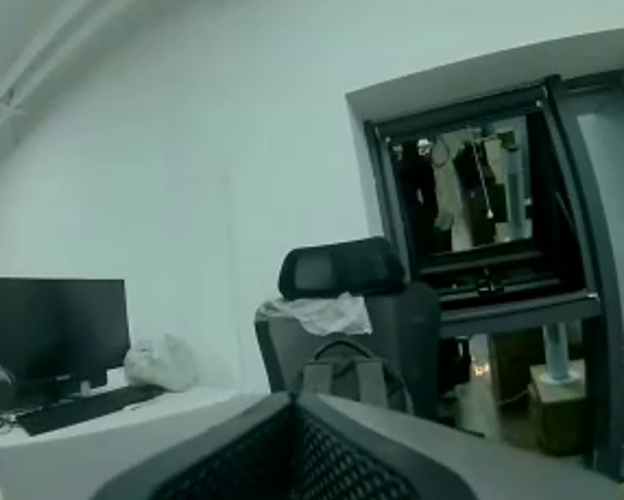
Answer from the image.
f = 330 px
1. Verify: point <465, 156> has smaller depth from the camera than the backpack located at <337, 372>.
no
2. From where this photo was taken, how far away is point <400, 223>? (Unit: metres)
1.252 m
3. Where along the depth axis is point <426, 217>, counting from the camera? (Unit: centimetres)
161.9 cm
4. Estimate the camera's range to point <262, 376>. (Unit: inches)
45.9 in
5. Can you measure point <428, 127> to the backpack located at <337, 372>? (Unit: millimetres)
981 mm
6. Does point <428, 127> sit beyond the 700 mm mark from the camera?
yes
